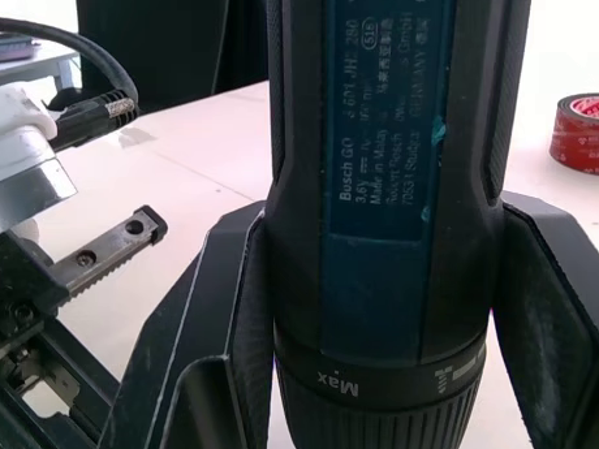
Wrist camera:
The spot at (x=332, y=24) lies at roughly 2.4 in from the camera.
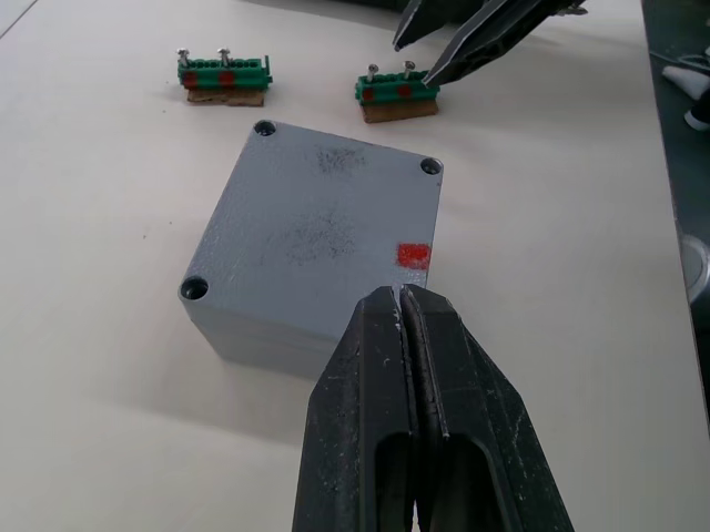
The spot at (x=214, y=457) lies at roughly 6.0 in from the camera.
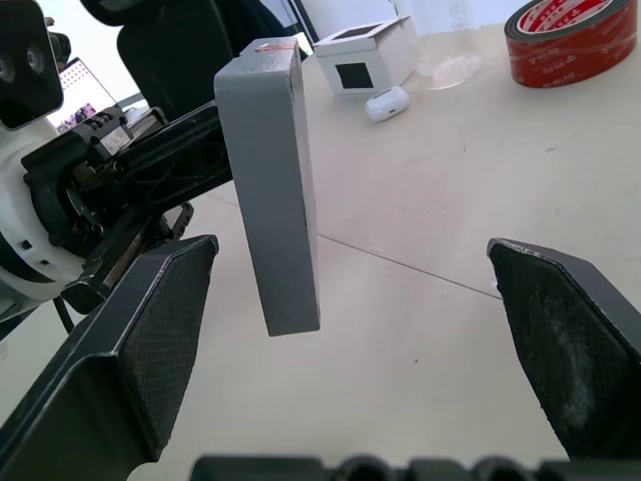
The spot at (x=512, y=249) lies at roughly 3.6 in from the camera.
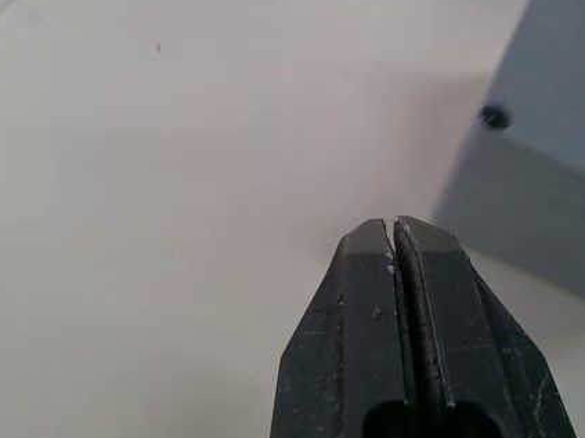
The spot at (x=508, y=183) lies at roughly 5.2 in from the camera.
